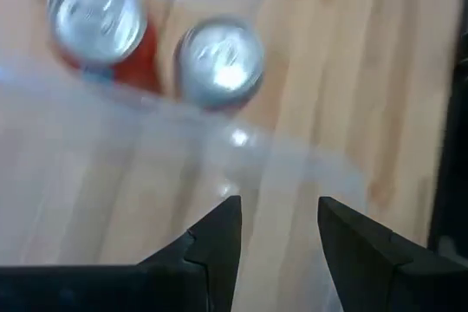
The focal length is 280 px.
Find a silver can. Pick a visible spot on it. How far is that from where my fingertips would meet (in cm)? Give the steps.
Where the fingertips would meet: at (281, 208), depth ≈ 11.0 cm
Silver can: at (219, 51), depth ≈ 18.2 cm
Ahead = object depth - fingertip depth = 18.2 - 11.0 = 7.2 cm
Right of the fingertips ≈ -3.3 cm
Down from the fingertips ≈ -8.9 cm
Distance = √(ahead² + right² + down²) = √(7.2² + (-3.3)² + (-8.9)²) = 11.9 cm
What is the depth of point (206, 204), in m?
0.294
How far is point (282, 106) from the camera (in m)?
0.320
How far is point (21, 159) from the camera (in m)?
0.254
